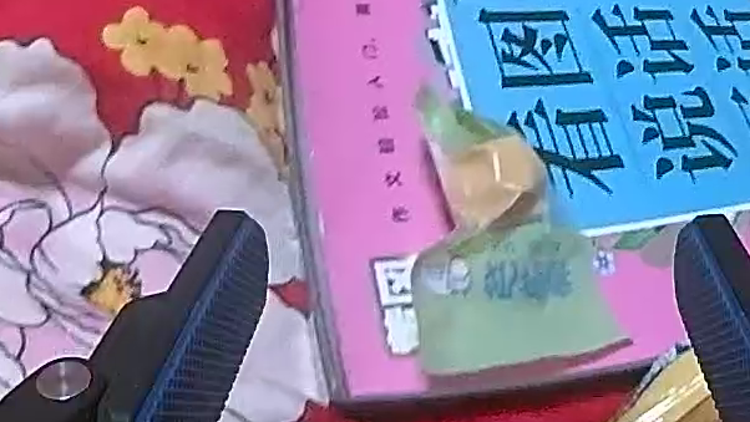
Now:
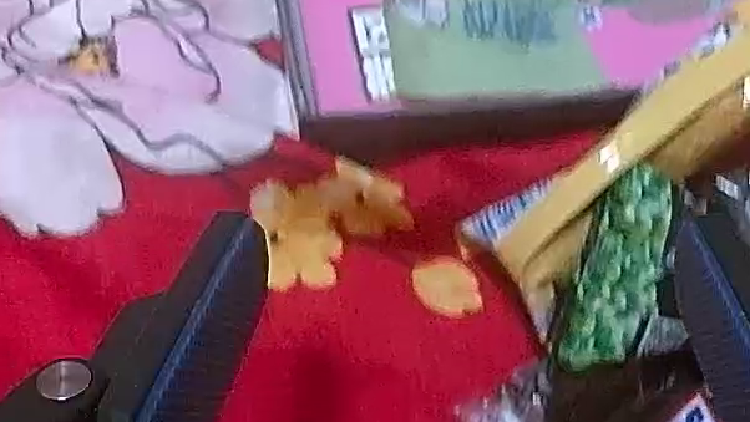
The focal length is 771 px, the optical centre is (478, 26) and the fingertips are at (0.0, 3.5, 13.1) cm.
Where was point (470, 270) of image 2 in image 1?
out of view
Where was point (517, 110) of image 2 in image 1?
[535, 385]
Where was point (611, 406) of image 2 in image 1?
out of view
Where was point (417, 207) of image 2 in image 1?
out of view
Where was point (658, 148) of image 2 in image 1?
out of view
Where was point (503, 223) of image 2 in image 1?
out of view
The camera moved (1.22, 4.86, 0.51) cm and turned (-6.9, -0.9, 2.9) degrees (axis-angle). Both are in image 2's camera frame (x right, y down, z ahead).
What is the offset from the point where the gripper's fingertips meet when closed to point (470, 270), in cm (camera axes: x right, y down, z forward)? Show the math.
In image 1: out of view, so can't triangulate
Depth by eye ≈ 19.2 cm
Right of the camera ≈ -0.2 cm
Down from the camera ≈ 6.3 cm
From the fingertips = (right, down, depth) − fingertips = (-0.2, 6.3, 19.2) − (0.0, 3.5, 13.1) = (-0.2, 2.8, 6.1) cm
Between the fingers? no
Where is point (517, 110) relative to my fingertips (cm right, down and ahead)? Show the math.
In image 1: (535, 385)
Lens distortion: too large to triangulate
Depth by eye ≈ 18.6 cm
Right of the camera = (x − centre x) × depth / focal length = (517 − 478) × 18.6 / 771 = 0.9 cm
Down from the camera = (y − centre y) × depth / focal length = (110 − 26) × 18.6 / 771 = 2.0 cm
From the fingertips = (right, down, depth) − fingertips = (0.9, 2.0, 18.6) − (0.0, 3.5, 13.1) = (0.9, -1.5, 5.5) cm
Between the fingers? no
